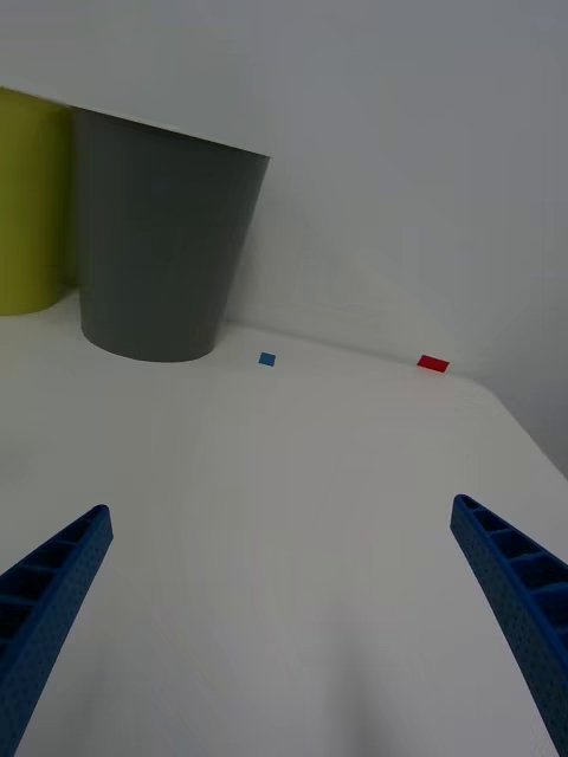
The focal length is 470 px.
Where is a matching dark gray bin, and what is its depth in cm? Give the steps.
Location: (160, 240)
Endpoints: (115, 352), (172, 132)
Size in the image = √((172 − 115)² + (352 − 132)²) = 227 px
Actual size ≈ 22.6 cm
Distance = focal length × actual size / size in the image = 470 × 22.6 / 227 = 46.8 cm
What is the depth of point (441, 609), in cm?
28.7
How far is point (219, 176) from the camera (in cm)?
41.9
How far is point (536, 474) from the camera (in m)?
0.48
